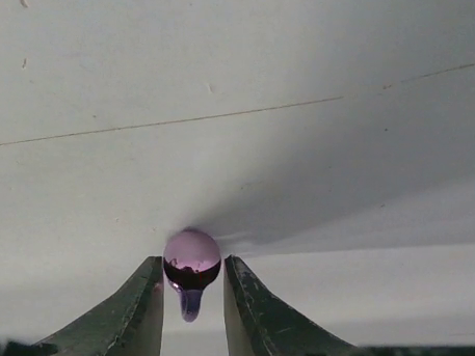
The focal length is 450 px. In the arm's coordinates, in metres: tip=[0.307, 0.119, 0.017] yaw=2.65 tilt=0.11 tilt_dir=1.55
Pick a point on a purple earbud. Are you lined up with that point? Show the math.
Purple earbud: pixel (192, 256)
Where the gripper would land: (193, 262)
Offset right in the picture ≈ -0.001 m
Offset up in the picture ≈ 0.010 m
Picture right, in the arm's axes = (cos(yaw), sin(yaw)) = (cos(2.65), sin(2.65)) = (-0.882, 0.472)
Picture up, in the arm's axes = (-sin(yaw), cos(yaw)) = (-0.472, -0.882)
Move = offset right × picture right + offset up × picture up = -0.001 × (-0.882, 0.472) + 0.010 × (-0.472, -0.882) = (-0.004, -0.009) m
Target = tip + move = (0.307, 0.119) + (-0.004, -0.009) = (0.303, 0.110) m
Length of the move = √((-0.004)² + (-0.009)²) = 0.010 m
Lined up (within 0.02 m)? 0.010 < 0.02, so yes
